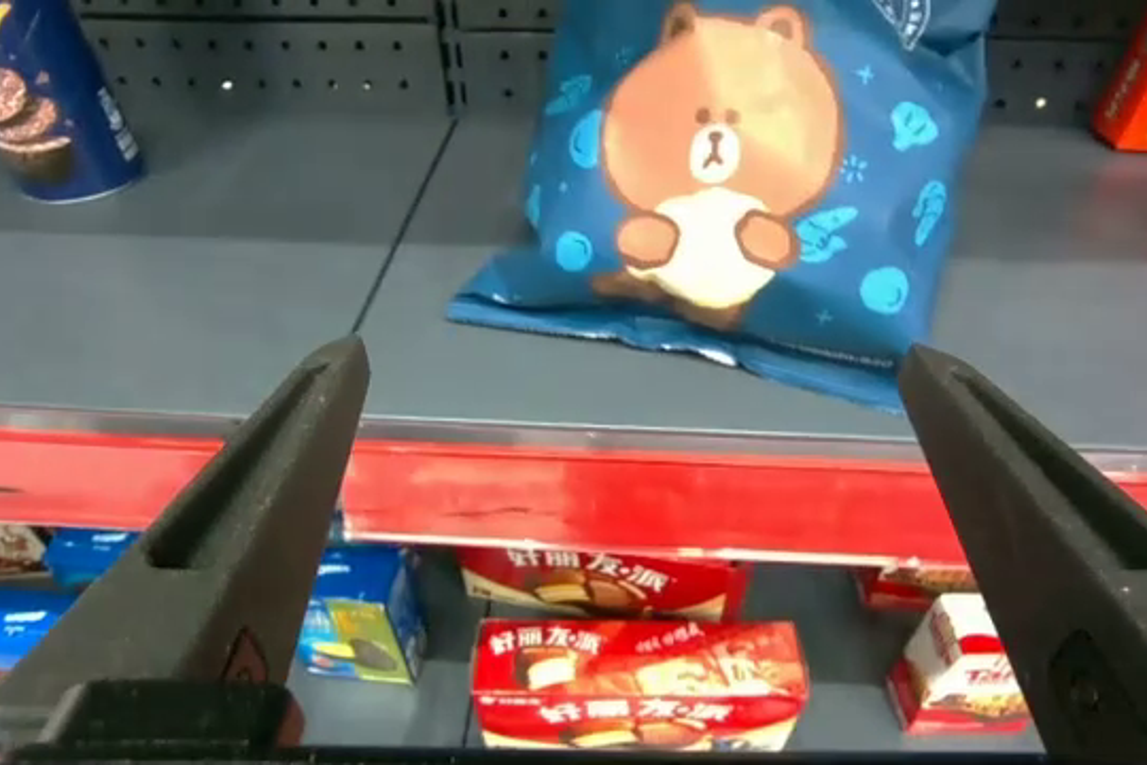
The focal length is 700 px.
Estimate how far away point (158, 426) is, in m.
0.265
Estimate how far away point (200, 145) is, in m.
0.441
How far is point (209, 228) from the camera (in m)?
0.369
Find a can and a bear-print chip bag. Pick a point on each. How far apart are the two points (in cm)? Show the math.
Can: at (9, 43), depth ≈ 33.1 cm
Bear-print chip bag: at (755, 134), depth ≈ 26.5 cm
Gap across the image ≈ 35.0 cm
Depth gap = 33.1 - 26.5 = 6.6 cm
Straight-line distance = sqrt(gap across the image^2 + depth gap^2) = sqrt(35.0^2 + 6.6^2) = 35.6 cm
